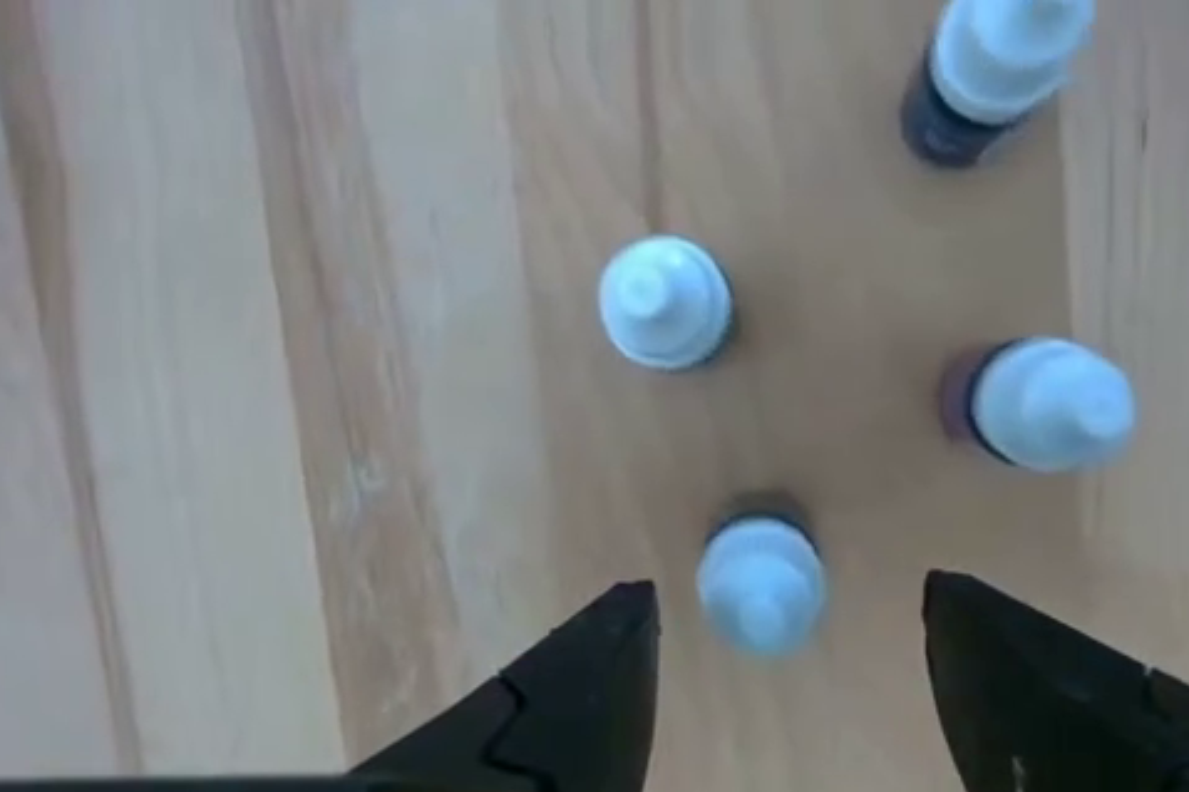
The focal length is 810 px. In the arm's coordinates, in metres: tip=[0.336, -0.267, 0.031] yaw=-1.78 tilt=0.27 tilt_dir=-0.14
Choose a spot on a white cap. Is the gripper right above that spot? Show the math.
White cap: pixel (1006, 45)
Going straight down, the gripper lands at: (785, 596)
Error right in the picture ≈ 0.025 m
Error up in the picture ≈ 0.068 m
Picture right, in the arm's axes = (cos(yaw), sin(yaw)) = (cos(-1.78), sin(-1.78)) = (-0.208, -0.978)
Picture up, in the arm's axes = (-sin(yaw), cos(yaw)) = (0.978, -0.208)
Move = error right × picture right + error up × picture up = 0.025 × (-0.208, -0.978) + 0.068 × (0.978, -0.208) = (0.061, -0.039) m
Target = tip + move = (0.336, -0.267) + (0.061, -0.039) = (0.397, -0.306) m
Length of the move = √(0.061² + (-0.039)²) = 0.072 m
Lined up (within 0.02 m)? 0.072 ≥ 0.02, so no
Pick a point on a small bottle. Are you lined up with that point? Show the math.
Small bottle: pixel (1038, 398)
Going straight down, the gripper lands at: (785, 596)
Error right in the picture ≈ 0.031 m
Error up in the picture ≈ 0.026 m
Picture right, in the arm's axes = (cos(yaw), sin(yaw)) = (cos(-1.78), sin(-1.78)) = (-0.208, -0.978)
Picture up, in the arm's axes = (-sin(yaw), cos(yaw)) = (0.978, -0.208)
Move = error right × picture right + error up × picture up = 0.031 × (-0.208, -0.978) + 0.026 × (0.978, -0.208) = (0.019, -0.036) m
Target = tip + move = (0.336, -0.267) + (0.019, -0.036) = (0.355, -0.303) m
Length of the move = √(0.019² + (-0.036)²) = 0.041 m
Lined up (within 0.02 m)? 0.041 ≥ 0.02, so no
